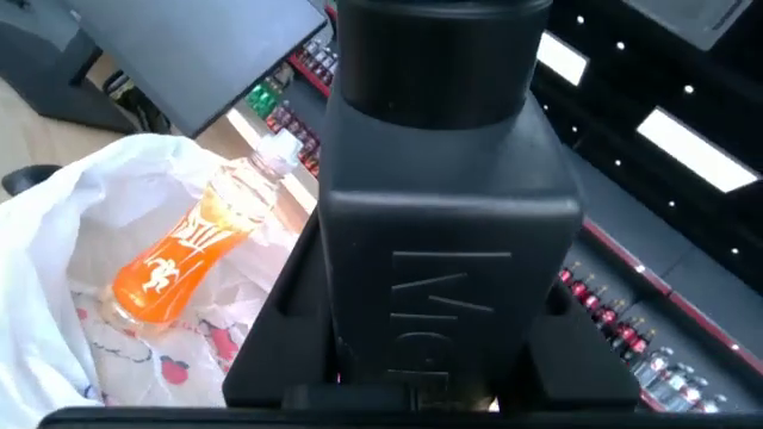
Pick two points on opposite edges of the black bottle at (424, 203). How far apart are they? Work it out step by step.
Real span ≈ 3.5 cm
Endpoints: (318, 203), (579, 203)
Apparent span = 579 - 318 = 261 px
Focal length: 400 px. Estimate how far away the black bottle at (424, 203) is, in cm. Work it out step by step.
Distance from the camera = focal length · real span / apparent span = 400 · 3.5 / 261 = 5.4 cm
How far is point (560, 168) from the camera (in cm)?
5.7
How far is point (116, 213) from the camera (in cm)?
38.5
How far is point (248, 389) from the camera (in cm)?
6.6
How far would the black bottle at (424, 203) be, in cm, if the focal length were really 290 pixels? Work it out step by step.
Distance from the camera = focal length · real span / apparent span = 290 · 3.5 / 261 = 3.9 cm
